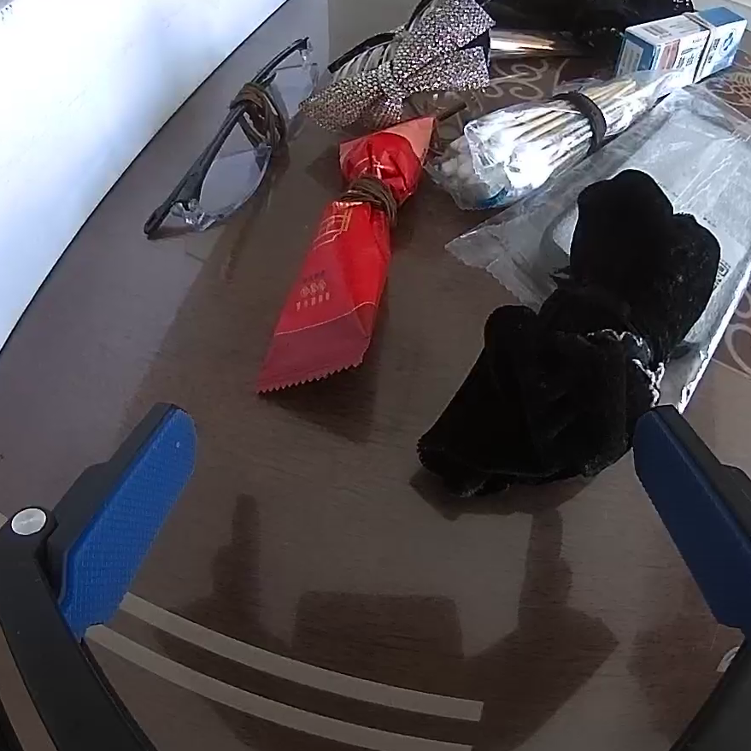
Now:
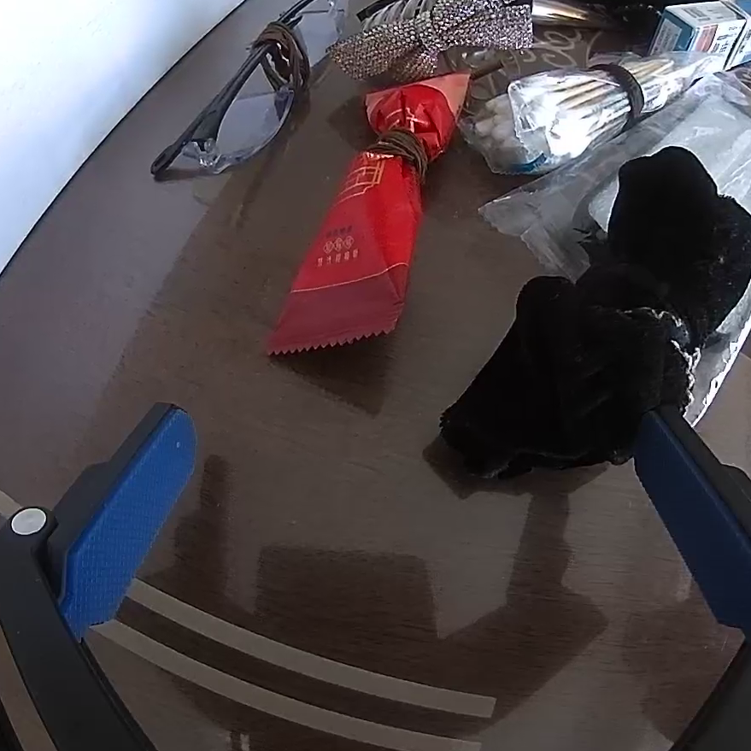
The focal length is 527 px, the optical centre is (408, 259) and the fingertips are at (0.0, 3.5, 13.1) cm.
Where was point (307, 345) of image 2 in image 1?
[288, 382]
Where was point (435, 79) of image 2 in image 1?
[401, 124]
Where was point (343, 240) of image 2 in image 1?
[317, 284]
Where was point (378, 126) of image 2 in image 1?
[349, 175]
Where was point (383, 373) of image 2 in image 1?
[364, 405]
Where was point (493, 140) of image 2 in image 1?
[458, 179]
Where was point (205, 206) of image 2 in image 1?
[199, 261]
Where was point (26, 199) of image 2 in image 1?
[30, 264]
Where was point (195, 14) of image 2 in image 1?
[176, 79]
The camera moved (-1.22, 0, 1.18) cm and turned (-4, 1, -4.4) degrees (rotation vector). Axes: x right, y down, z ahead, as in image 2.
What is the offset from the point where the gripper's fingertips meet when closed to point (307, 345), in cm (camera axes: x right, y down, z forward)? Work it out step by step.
Match in image 1: (288, 382)
Lens distortion: too large to triangulate
Depth by eye: about 13.6 cm
Right of the camera = (x - centre x) * depth / focal length = (307 - 408) * 13.6 / 527 = -2.6 cm
Down from the camera = (y - centre y) * depth / focal length = (345 - 259) * 13.6 / 527 = 2.2 cm
Offset = (right, down, depth) - fingertips = (-2.6, 2.2, 13.6) - (0.0, 3.5, 13.1) = (-2.6, -1.3, 0.5) cm
Between the fingers? maybe
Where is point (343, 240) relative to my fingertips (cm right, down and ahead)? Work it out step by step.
Match in image 1: (317, 284)
Lens distortion: small
Without the rotation = (317, 284) rotated by (4, -1, 4.4) degrees = (307, 240)
Shift in x = 307 - 343 = -36 px
Pixels from centre = 307 - 408 = -101 px
Depth = (focal length * move right - pixels from centre * move ahead) / shift = (527 * (-1.22) - (-101) * 1.18) / (-36) = (-642.94 - (-119.18)) / (-36) = -523.76 / (-36) = 14.5 cm
Right of the camera = (x - centre x) * depth / focal length = (343 - 408) * 14.5 / 527 = -1.8 cm
Down from the camera = (y - centre y) * depth / focal length = (240 - 259) * 14.5 / 527 = -0.5 cm
Offset = (right, down, depth) - fingertips = (-1.8, -0.5, 14.5) - (0.0, 3.5, 13.1) = (-1.8, -4.0, 1.4) cm
Between the fingers? no
